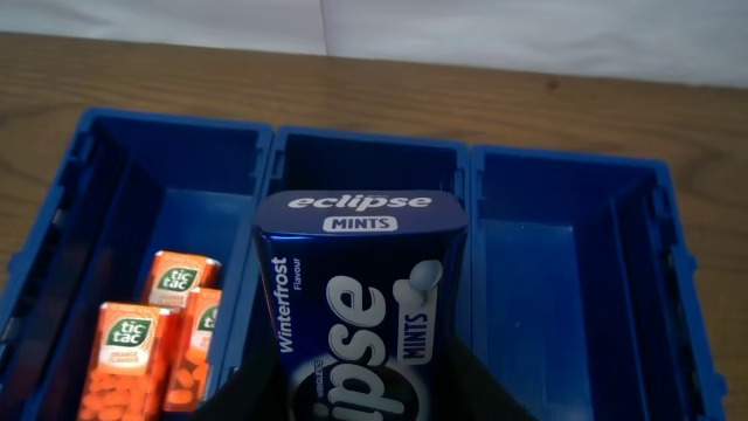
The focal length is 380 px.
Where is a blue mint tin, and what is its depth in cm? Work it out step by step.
Position in the image: (355, 305)
Opposite edges: (268, 305), (452, 305)
Span in pixels = 452 − 268 = 184 px
Real span ≈ 3.3 cm
Distance = focal length × real span / span in pixels = 380 × 3.3 / 184 = 6.8 cm
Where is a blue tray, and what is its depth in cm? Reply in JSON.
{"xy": [572, 269], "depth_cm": 24.9}
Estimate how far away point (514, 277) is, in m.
0.247
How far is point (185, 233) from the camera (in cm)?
25.1
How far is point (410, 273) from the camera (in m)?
0.063
